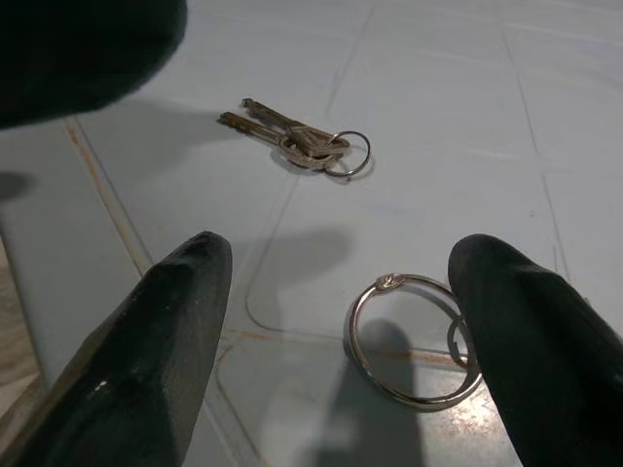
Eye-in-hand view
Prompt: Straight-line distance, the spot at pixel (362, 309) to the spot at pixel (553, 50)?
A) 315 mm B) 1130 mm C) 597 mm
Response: A)

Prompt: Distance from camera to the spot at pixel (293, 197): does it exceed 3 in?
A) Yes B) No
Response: A)

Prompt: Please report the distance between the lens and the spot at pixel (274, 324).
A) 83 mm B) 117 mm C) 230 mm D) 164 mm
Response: B)

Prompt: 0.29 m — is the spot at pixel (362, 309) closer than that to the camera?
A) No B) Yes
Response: B)

